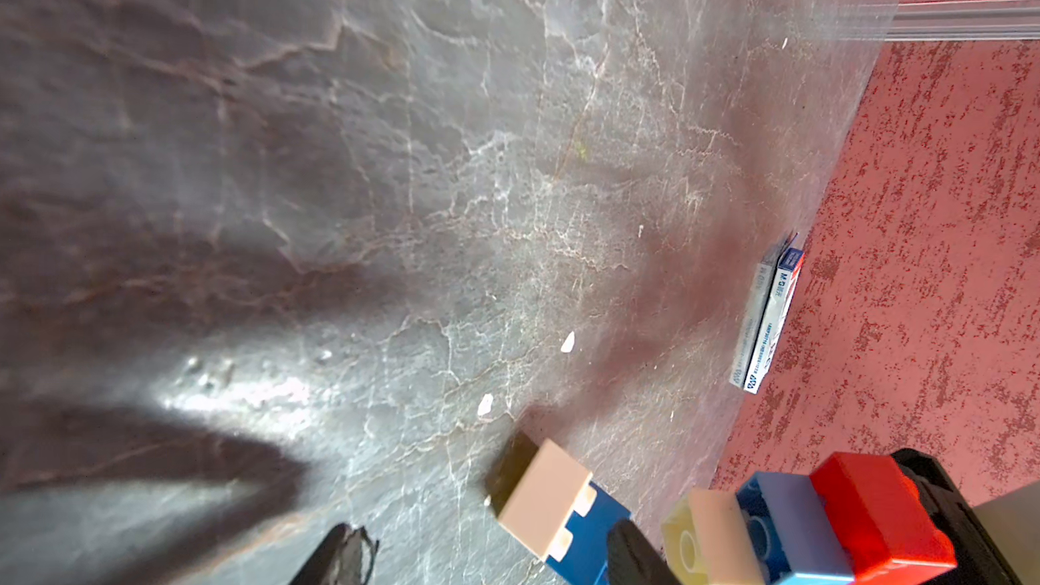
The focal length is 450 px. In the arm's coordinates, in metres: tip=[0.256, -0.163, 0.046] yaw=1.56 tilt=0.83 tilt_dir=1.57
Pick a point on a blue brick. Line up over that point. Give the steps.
Blue brick: at (583, 566)
Where the gripper would land: (381, 455)
Gap right in the picture ≈ 0.055 m
Gap up in the picture ≈ -0.069 m
Picture right, in the arm's axes = (cos(yaw), sin(yaw)) = (cos(1.56), sin(1.56)) = (0.011, 1.000)
Picture up, in the arm's axes = (-sin(yaw), cos(yaw)) = (-1.000, 0.011)
Move = gap right × picture right + gap up × picture up = 0.055 × (0.011, 1.000) + (-0.069) × (-1.000, 0.011) = (0.070, 0.054) m
Target = tip + move = (0.256, -0.163) + (0.070, 0.054) = (0.326, -0.109) m
Distance to move = √(0.070² + 0.054²) = 0.088 m
Lined up to begin with (within 0.02 m)? 0.088 ≥ 0.02, so no
